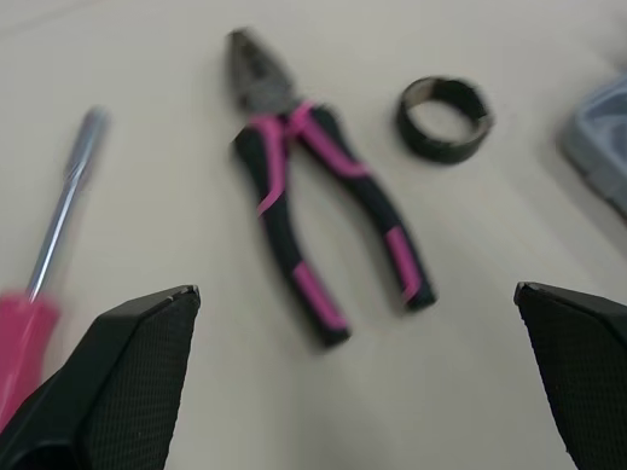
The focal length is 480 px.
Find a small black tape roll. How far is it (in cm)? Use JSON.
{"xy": [453, 92], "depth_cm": 22.1}
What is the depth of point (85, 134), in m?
0.211
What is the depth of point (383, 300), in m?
0.187
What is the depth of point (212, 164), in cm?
21.1
